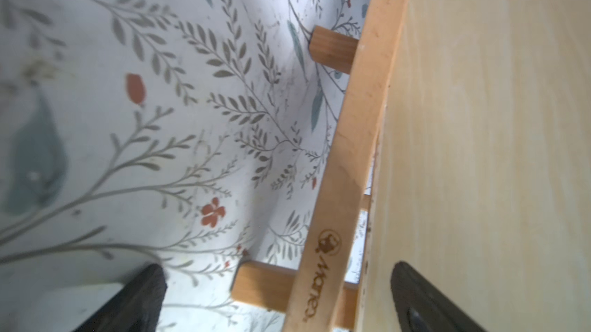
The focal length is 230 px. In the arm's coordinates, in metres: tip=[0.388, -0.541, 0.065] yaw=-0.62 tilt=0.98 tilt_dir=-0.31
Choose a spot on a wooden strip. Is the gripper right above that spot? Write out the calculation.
Wooden strip: at (318, 280)
Going straight down, the gripper lands at: (210, 239)
Error right in the image: about 0.019 m
Error up in the image: about -0.011 m
Image right, in the arm's axes = (cos(yaw), sin(yaw)) = (cos(-0.62), sin(-0.62)) = (0.814, -0.581)
Image up, in the arm's axes = (-sin(yaw), cos(yaw)) = (0.581, 0.814)
Move = error right * image right + error up * image up = 0.019 * (0.814, -0.581) + (-0.011) * (0.581, 0.814) = (0.009, -0.020) m
Target = tip + move = (0.388, -0.541) + (0.009, -0.020) = (0.397, -0.561) m
Distance to move = sqrt(0.009^2 + (-0.020)^2) = 0.022 m
Lined up (within 0.02 m)? 0.022 >= 0.02, so no
